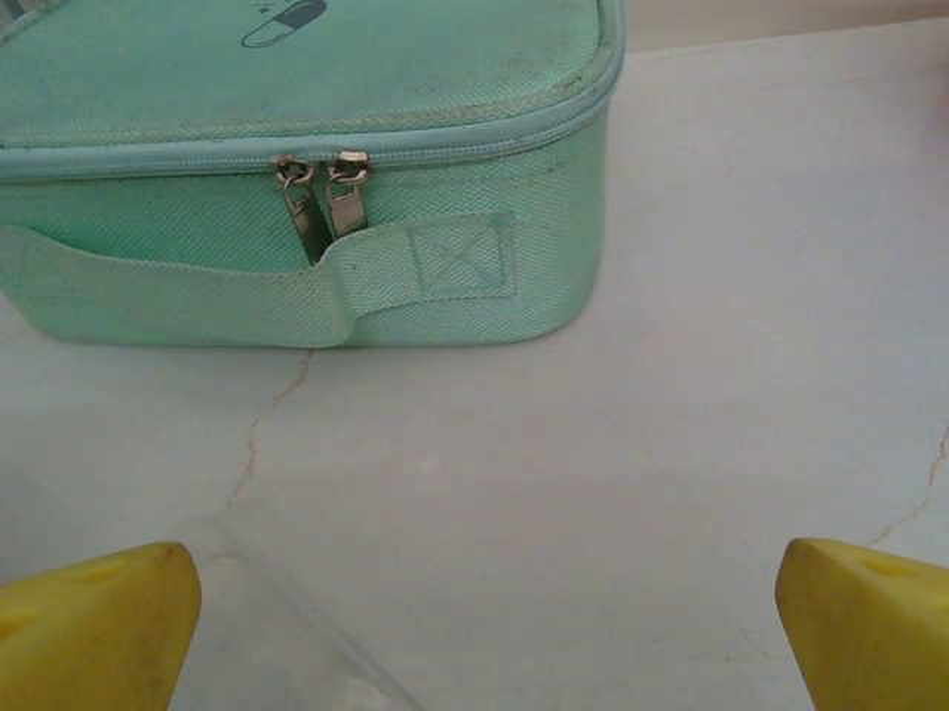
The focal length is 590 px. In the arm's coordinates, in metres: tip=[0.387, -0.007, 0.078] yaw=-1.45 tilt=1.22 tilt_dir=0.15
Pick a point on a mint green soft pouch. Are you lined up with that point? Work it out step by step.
Mint green soft pouch: at (304, 174)
Where the gripper would land if it went straight down: (509, 684)
Gap right in the picture ≈ -0.048 m
Gap up in the picture ≈ 0.107 m
Picture right, in the arm's axes = (cos(yaw), sin(yaw)) = (cos(-1.45), sin(-1.45)) = (0.121, -0.993)
Picture up, in the arm's axes = (-sin(yaw), cos(yaw)) = (0.993, 0.121)
Move = gap right × picture right + gap up × picture up = -0.048 × (0.121, -0.993) + 0.107 × (0.993, 0.121) = (0.100, 0.061) m
Target = tip + move = (0.387, -0.007) + (0.100, 0.061) = (0.487, 0.054) m
Distance to move = √(0.100² + 0.061²) = 0.117 m
Lined up (within 0.02 m)? 0.117 ≥ 0.02, so no
